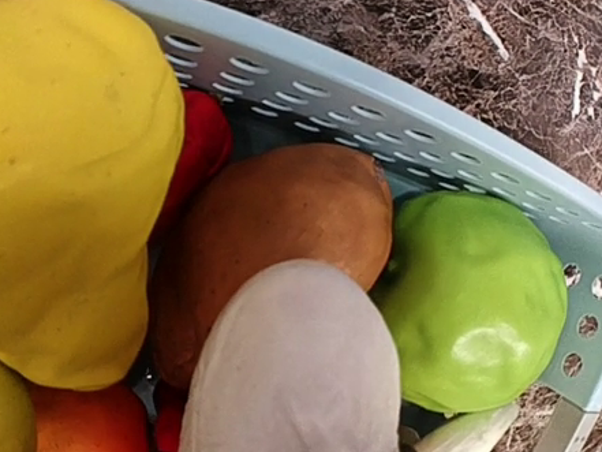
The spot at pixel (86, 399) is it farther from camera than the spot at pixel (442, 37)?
no
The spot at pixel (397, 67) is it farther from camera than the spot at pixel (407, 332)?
yes
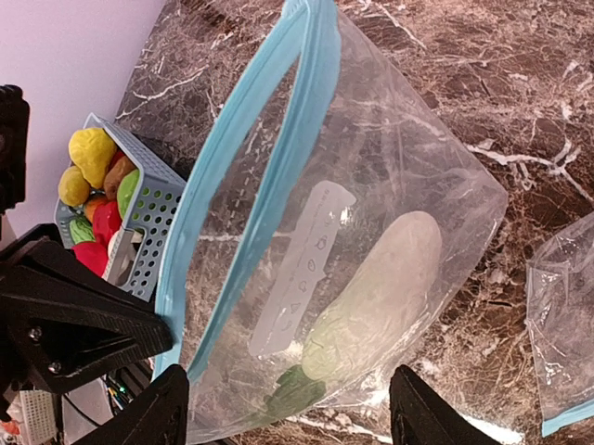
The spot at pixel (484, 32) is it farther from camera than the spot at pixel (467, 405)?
yes
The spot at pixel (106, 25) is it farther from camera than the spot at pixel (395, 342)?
yes
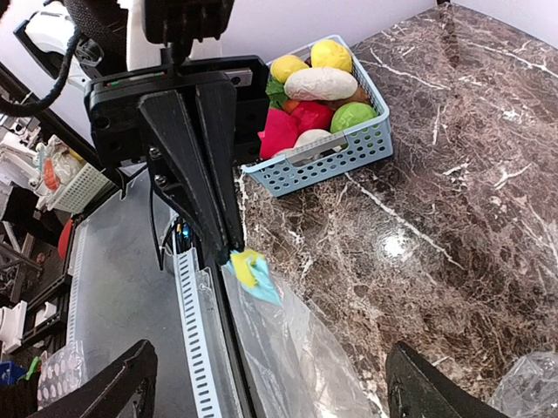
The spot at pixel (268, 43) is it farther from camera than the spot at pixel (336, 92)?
yes
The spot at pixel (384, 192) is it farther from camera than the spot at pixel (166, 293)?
no
